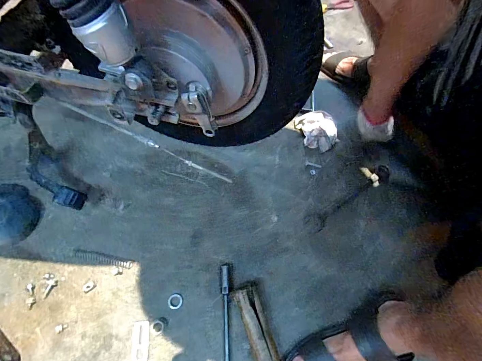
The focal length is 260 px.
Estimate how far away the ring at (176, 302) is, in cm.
46.1
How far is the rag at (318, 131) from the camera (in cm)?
64.3
